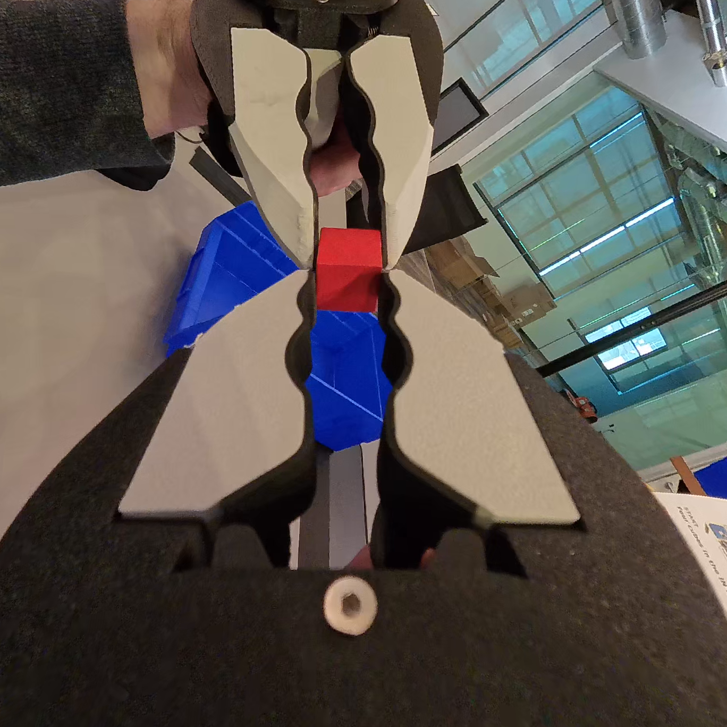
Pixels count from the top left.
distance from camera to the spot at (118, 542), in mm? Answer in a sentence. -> Looking through the camera, the spot at (118, 542) is about 61 millimetres away.
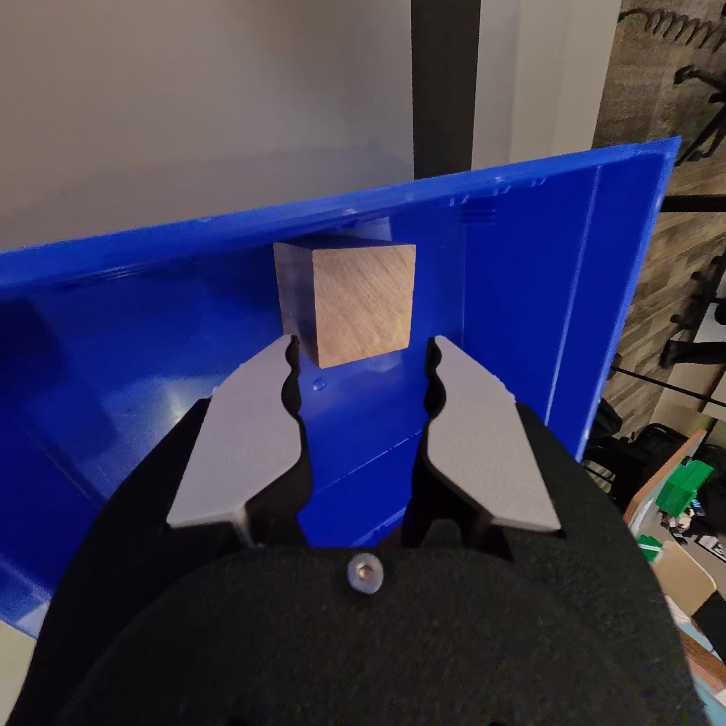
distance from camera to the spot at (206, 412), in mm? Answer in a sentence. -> Looking through the camera, the spot at (206, 412) is about 84 millimetres away.
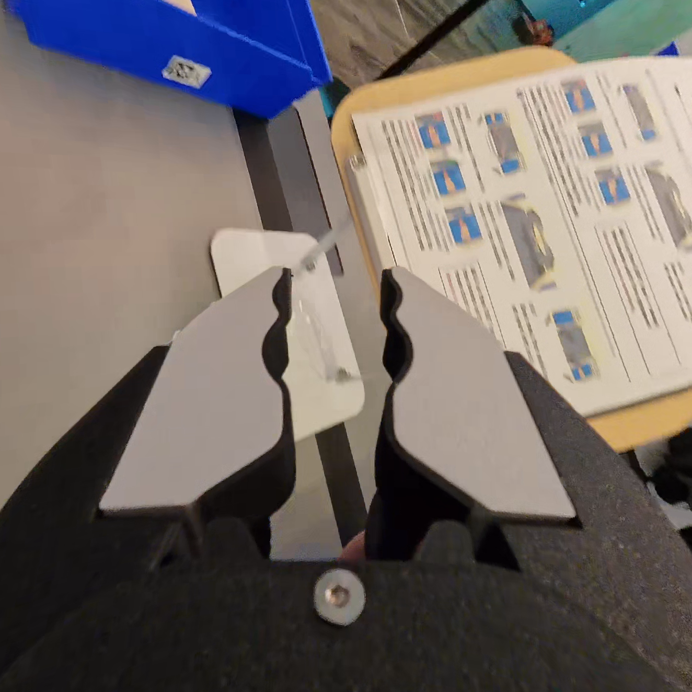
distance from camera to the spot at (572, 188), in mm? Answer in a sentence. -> Looking through the camera, the spot at (572, 188) is about 347 millimetres away.
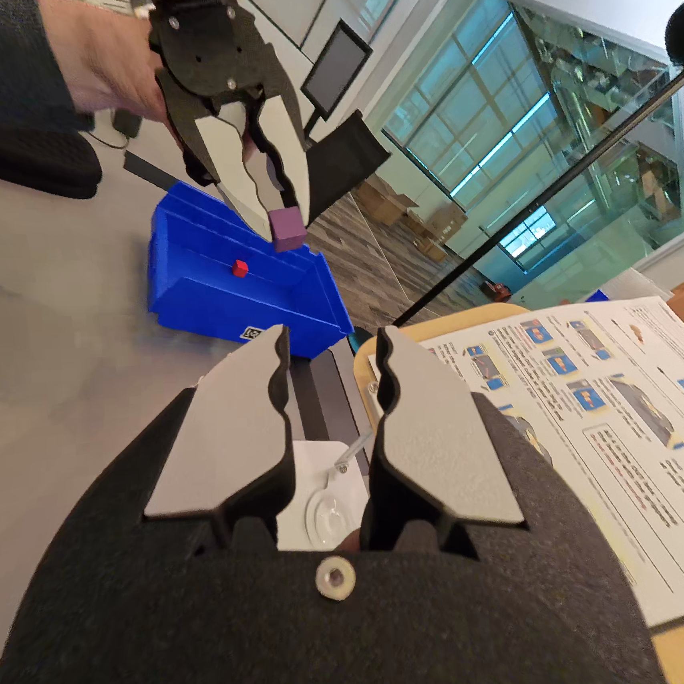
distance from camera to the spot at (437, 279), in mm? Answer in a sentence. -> Looking through the camera, the spot at (437, 279) is about 5054 millimetres away.
